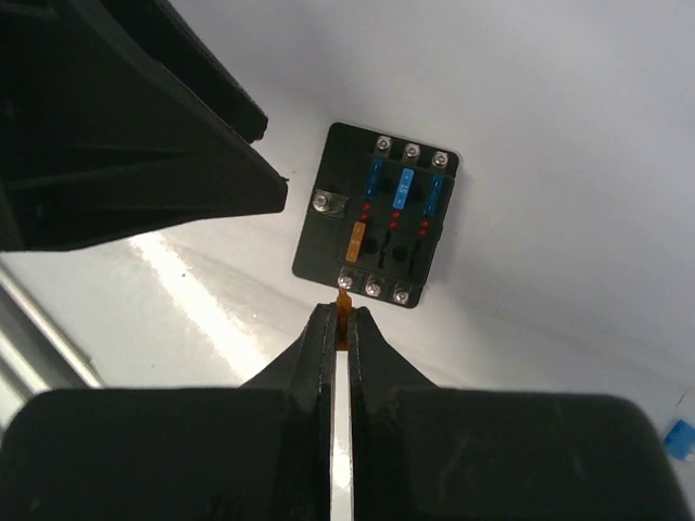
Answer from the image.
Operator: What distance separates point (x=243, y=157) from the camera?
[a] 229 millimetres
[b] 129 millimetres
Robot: [b]
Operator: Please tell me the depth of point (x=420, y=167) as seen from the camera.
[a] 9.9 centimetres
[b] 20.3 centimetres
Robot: [b]
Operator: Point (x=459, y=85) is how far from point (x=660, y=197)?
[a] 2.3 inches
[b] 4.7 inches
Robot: [b]
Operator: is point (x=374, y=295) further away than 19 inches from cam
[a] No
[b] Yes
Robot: [a]
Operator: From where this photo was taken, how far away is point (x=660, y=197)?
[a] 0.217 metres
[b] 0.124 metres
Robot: [a]
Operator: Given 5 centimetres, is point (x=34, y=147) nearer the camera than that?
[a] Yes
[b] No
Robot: [b]
